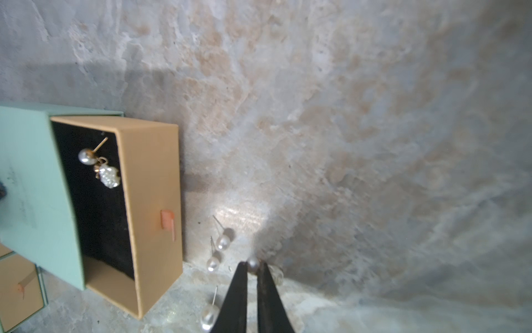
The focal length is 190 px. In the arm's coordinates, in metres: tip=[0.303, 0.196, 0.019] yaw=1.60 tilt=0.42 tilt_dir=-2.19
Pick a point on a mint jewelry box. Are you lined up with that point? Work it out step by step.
Mint jewelry box: at (100, 235)
Spot straight below the gripper: (260, 262)
Offset right in the image ~ -0.097 m
Offset up in the image ~ 0.007 m
Image right, in the arm's axes = (cos(yaw), sin(yaw)) = (cos(1.60), sin(1.60)) = (-0.029, 1.000)
Image up, in the arm's axes = (-sin(yaw), cos(yaw)) = (-1.000, -0.029)
Move = offset right * image right + offset up * image up = -0.097 * (-0.029, 1.000) + 0.007 * (-1.000, -0.029) = (-0.004, -0.097) m
Goal = tip + move = (0.303, 0.196) + (-0.004, -0.097) = (0.299, 0.099) m
Distance to move = sqrt((-0.004)**2 + (-0.097)**2) = 0.097 m
Lined up (within 0.02 m)? 0.097 >= 0.02, so no
